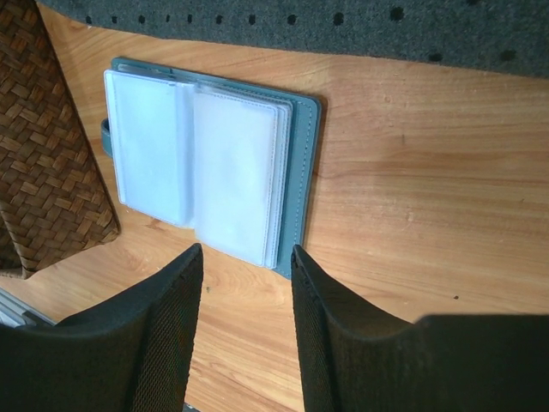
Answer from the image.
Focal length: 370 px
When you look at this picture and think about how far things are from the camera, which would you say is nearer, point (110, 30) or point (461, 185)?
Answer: point (461, 185)
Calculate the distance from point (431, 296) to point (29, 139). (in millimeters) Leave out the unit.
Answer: 289
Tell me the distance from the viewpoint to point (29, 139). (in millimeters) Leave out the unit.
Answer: 268
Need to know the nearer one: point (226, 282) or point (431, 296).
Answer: point (431, 296)
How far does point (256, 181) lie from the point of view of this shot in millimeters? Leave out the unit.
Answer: 197
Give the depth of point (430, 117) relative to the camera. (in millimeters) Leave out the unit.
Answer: 148
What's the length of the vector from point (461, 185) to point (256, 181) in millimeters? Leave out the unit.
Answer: 97
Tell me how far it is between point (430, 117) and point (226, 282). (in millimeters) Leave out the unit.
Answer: 175
